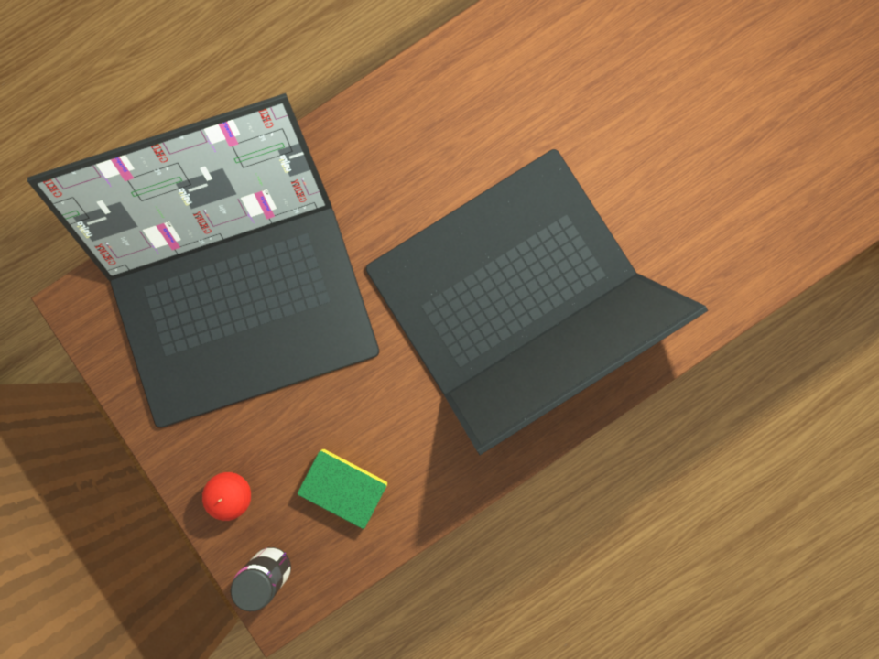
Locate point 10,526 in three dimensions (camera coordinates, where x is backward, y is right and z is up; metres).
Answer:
(-1.376, -0.701, -0.322)

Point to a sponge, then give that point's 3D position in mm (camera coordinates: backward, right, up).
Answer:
(342, 488), at (-1251, -143, -236)

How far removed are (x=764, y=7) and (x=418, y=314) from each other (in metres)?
0.723

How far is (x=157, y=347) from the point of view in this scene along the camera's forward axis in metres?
1.281

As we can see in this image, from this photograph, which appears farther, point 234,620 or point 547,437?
point 234,620

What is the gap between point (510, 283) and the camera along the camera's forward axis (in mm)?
1284

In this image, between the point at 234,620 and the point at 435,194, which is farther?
the point at 234,620

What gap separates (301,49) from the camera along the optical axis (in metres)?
2.042

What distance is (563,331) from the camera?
124.3cm

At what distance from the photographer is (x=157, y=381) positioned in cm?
127.8

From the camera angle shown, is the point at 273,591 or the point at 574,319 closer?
the point at 273,591

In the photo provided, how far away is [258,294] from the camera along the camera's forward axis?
4.211 feet

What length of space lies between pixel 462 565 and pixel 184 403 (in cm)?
94.3

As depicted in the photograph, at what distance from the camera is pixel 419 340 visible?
1.281 meters

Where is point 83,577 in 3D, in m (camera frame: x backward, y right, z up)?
(-1.485, -0.627, -0.437)

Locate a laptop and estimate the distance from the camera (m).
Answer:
[523, 300], 1.282 m

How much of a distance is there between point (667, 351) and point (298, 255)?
0.583m

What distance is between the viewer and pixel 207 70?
2040mm

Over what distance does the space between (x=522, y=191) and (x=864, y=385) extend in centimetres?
118.4
